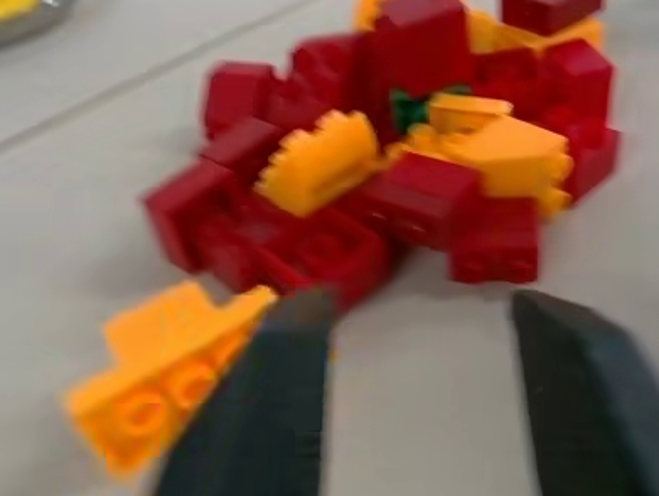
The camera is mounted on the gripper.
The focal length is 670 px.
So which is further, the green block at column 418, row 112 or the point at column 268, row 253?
green block at column 418, row 112
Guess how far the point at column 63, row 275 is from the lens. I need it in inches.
10.4
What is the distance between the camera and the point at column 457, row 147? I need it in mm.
225
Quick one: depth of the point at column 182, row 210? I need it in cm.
23.3
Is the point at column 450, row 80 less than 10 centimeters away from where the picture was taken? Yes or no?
no
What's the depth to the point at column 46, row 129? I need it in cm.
36.3
